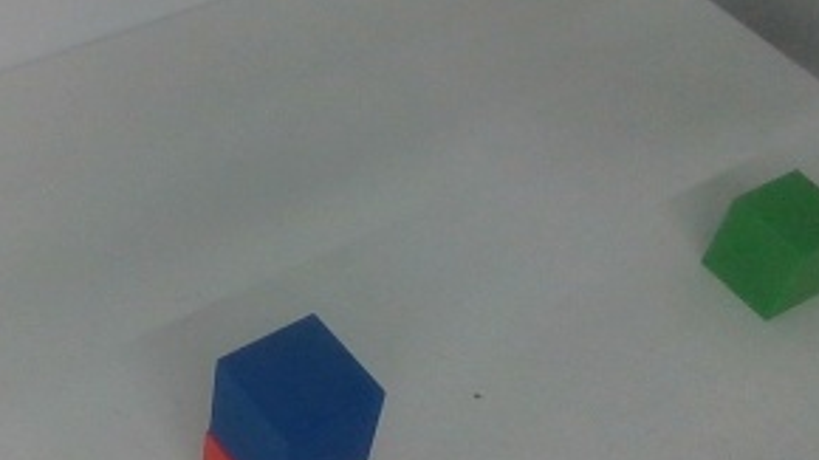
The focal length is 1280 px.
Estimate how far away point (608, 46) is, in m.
0.83
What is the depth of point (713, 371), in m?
0.67
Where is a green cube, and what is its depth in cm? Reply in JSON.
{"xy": [783, 244], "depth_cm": 66.0}
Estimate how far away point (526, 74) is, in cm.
81.3
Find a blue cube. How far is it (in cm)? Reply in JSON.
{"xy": [300, 399], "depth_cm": 50.1}
